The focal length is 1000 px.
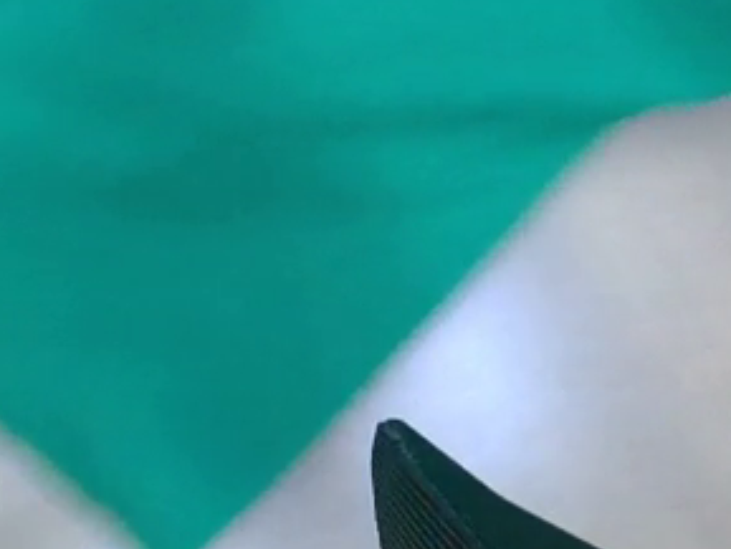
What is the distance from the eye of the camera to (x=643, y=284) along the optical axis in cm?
23.9

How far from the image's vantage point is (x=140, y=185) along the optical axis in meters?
0.215

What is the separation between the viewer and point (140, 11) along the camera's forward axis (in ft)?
0.686

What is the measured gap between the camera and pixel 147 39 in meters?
0.210

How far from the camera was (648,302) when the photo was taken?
0.786ft

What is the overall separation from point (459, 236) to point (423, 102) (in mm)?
30

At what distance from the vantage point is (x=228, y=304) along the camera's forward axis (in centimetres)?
22.1

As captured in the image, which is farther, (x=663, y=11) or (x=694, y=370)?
(x=694, y=370)

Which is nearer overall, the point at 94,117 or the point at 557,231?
the point at 94,117

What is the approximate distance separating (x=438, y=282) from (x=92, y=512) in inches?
3.83

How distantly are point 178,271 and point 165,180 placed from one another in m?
0.020

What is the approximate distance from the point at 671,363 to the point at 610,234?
0.111ft

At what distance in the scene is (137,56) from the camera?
0.210 m

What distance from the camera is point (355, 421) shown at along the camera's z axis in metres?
0.234

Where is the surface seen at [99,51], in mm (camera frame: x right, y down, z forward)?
(-57, -48, 210)

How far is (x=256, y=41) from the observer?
0.210 m

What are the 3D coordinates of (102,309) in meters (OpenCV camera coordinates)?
(-0.059, 0.008, 0.219)

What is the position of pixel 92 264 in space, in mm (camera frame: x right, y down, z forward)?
(-61, -2, 217)

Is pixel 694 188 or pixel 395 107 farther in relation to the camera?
pixel 694 188

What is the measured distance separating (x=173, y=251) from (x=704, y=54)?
0.399ft

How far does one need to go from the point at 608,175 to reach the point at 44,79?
12.7 centimetres
